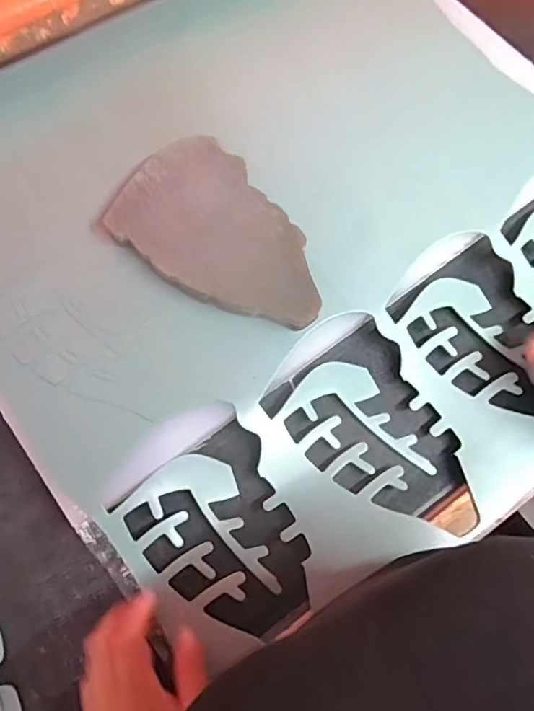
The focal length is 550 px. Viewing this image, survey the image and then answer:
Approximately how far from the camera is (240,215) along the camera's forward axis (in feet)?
1.47

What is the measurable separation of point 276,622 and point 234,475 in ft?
0.36

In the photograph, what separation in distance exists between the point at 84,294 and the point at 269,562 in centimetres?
26.0

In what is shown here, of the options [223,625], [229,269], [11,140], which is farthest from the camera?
[11,140]

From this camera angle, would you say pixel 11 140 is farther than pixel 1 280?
Yes

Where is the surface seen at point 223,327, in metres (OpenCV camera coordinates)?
(-0.036, -0.023, 0.448)

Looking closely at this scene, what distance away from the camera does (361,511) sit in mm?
414

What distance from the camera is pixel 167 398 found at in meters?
0.43

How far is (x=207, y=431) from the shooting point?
1.419ft

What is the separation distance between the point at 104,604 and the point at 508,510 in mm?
309

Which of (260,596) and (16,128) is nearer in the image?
(260,596)

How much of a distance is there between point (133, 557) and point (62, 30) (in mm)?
455

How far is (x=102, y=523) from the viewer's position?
40.2 centimetres

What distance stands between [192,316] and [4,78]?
0.969ft

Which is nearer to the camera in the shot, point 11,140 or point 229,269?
point 229,269

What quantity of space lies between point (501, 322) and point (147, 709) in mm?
400

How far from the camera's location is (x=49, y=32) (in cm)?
48.5

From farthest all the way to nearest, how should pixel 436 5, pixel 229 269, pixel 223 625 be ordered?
1. pixel 436 5
2. pixel 229 269
3. pixel 223 625

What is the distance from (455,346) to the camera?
46.8cm

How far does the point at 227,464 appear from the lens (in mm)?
438

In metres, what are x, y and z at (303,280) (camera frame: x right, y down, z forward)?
(0.029, -0.060, 0.434)

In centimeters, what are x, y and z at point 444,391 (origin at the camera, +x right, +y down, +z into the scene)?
(14.6, 2.9, 45.1)

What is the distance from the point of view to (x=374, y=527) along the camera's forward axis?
409mm
